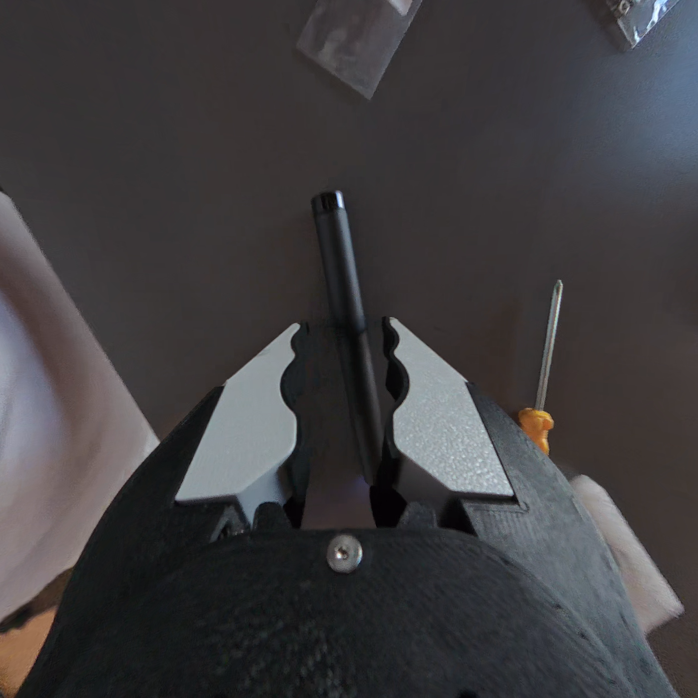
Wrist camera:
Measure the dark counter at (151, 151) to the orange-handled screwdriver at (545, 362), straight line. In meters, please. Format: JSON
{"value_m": 0.235}
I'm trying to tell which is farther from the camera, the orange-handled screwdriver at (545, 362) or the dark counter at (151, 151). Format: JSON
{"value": "orange-handled screwdriver"}
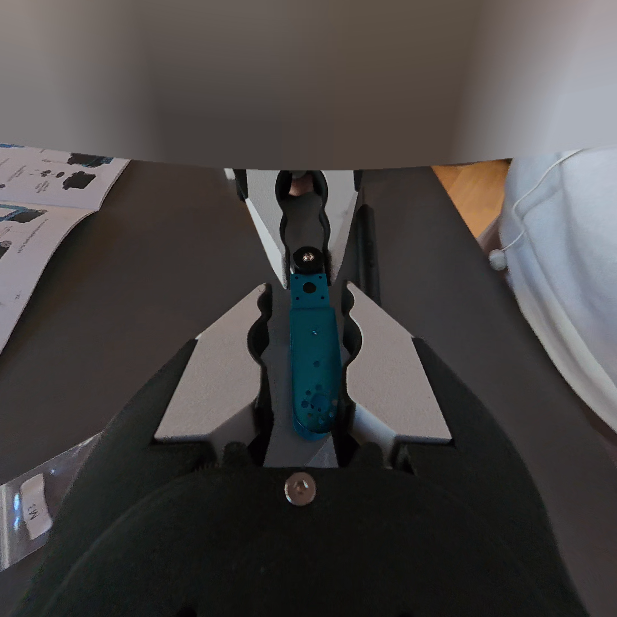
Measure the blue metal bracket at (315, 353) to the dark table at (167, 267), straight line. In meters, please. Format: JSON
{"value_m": 0.160}
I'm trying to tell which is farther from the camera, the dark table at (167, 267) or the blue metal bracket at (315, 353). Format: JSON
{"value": "dark table"}
